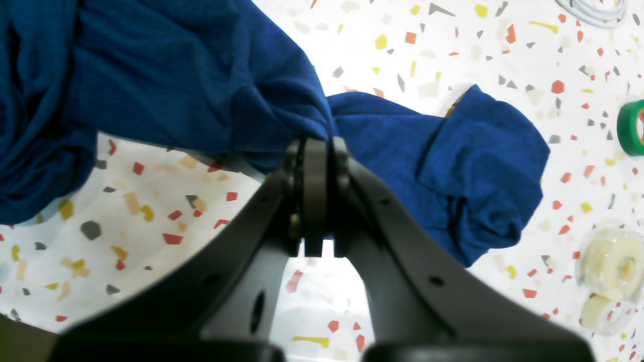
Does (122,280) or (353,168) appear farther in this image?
(122,280)

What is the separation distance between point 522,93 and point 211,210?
0.925ft

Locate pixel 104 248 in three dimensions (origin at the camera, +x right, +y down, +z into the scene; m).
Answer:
(-0.164, 0.050, 0.205)

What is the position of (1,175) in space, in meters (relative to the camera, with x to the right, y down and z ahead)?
(-0.213, -0.004, 0.179)

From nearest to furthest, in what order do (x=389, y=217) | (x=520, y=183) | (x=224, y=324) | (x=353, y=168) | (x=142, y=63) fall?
1. (x=224, y=324)
2. (x=389, y=217)
3. (x=353, y=168)
4. (x=142, y=63)
5. (x=520, y=183)

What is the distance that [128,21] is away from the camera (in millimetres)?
189

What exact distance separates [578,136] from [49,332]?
1.517ft

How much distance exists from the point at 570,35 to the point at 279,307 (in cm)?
34.6

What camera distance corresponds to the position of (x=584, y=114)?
0.247m

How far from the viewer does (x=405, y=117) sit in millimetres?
221

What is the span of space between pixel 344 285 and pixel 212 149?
0.489 ft

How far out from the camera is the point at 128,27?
0.188 metres

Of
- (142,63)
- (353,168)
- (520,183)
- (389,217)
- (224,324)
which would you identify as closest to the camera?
(224,324)

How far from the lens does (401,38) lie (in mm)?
228

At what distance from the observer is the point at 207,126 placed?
0.639 feet

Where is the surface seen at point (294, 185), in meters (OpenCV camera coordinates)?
(-0.010, 0.002, 0.094)

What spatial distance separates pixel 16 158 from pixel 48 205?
0.039m

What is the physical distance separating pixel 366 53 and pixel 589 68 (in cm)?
20.8

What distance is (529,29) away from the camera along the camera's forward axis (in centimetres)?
23.9

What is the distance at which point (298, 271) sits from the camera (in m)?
0.223

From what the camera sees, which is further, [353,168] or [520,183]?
[520,183]

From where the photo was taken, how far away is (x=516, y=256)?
0.244 metres

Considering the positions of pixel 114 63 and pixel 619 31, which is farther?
pixel 619 31
